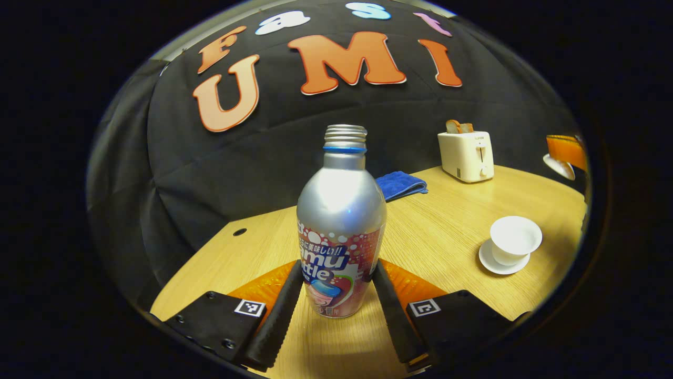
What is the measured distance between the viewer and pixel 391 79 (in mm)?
415

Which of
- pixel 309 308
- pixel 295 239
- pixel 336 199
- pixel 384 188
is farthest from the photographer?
pixel 384 188

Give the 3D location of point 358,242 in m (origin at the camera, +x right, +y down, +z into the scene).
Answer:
(0.013, 0.032, 0.089)

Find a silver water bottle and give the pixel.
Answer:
[340,210]

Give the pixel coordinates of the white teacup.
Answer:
[515,239]

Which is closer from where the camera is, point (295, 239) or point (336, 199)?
point (336, 199)

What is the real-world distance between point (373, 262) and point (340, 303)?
0.049 metres

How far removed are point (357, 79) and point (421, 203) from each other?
457 millimetres

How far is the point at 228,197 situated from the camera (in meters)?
0.531

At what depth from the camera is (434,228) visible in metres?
0.255

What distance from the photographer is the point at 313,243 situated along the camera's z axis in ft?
0.306

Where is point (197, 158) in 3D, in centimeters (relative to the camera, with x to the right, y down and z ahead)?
(-50.7, -14.1, 45.2)

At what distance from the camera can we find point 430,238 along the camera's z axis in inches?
9.03

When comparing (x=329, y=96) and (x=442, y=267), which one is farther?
(x=329, y=96)

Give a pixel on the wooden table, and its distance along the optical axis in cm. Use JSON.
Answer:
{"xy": [447, 231], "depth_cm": 23.2}

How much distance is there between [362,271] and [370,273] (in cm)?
1.7

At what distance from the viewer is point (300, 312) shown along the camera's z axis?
14.8cm

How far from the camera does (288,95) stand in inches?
16.44

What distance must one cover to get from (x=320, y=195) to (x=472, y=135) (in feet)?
1.547

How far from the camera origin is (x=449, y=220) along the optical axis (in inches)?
10.33
